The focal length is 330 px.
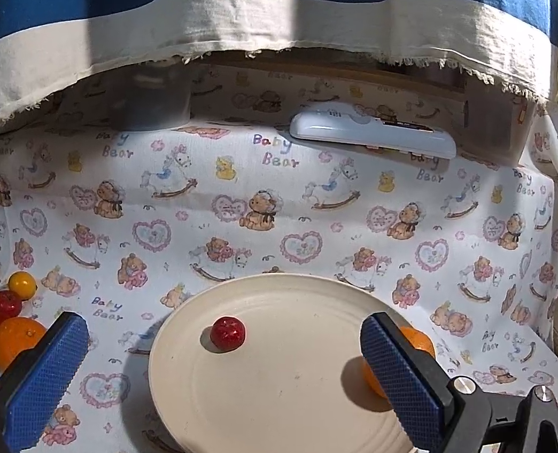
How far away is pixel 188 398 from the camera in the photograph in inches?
7.22

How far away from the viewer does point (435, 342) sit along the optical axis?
26.1cm

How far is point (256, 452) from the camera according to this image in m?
0.16

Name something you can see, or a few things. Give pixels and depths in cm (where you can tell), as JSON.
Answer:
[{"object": "orange", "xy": [420, 343]}, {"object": "small red fruit", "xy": [228, 333], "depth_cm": 22.6}, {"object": "plate", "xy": [279, 420], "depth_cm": 18.0}]

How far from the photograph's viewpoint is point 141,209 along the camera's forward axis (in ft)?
0.87

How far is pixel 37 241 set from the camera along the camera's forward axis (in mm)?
271

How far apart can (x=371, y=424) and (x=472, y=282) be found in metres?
0.19

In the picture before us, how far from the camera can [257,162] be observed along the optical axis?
0.25m

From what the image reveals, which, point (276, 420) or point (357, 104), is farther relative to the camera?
point (357, 104)

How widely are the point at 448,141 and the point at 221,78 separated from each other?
0.814 ft

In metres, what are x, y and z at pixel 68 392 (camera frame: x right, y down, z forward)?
(-0.138, 0.117, 0.169)

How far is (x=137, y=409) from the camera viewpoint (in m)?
0.17

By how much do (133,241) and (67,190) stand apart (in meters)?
0.08

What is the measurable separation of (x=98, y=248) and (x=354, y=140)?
25.0cm

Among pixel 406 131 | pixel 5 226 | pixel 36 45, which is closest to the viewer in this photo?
pixel 36 45

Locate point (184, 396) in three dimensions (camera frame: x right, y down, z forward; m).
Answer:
(-0.056, 0.109, 0.183)

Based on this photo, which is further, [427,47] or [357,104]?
[357,104]

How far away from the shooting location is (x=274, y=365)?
8.76 inches
